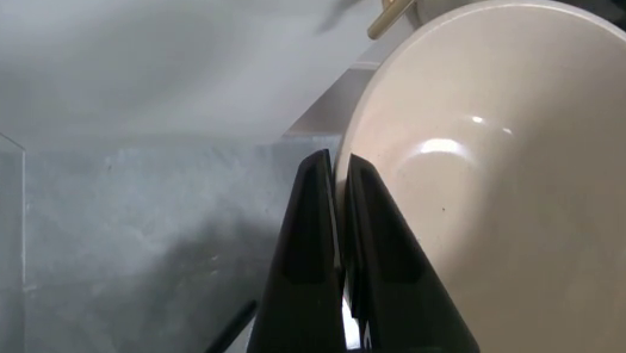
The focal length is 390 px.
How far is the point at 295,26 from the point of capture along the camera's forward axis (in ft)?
1.08

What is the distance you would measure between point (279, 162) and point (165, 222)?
267 mm

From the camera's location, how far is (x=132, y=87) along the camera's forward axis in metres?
0.41

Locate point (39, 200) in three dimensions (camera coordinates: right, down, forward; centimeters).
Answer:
(-47.9, 4.3, 66.9)

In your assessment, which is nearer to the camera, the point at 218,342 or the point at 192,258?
the point at 218,342

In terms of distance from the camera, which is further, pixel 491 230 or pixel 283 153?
pixel 283 153

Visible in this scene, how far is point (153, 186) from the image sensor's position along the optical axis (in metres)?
0.74

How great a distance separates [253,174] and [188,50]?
0.49 metres

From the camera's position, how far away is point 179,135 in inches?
24.06

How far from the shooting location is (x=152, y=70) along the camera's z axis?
1.239 feet

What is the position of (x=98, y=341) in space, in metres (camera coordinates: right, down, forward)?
(-0.381, 0.293, 0.672)

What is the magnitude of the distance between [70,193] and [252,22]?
0.56 metres

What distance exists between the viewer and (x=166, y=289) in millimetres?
724

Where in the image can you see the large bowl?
(524, 192)

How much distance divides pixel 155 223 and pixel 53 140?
245mm

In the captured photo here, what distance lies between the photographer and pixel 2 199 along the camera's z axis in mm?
585

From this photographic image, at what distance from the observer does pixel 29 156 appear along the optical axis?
674 mm

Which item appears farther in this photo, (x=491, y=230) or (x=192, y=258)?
(x=192, y=258)
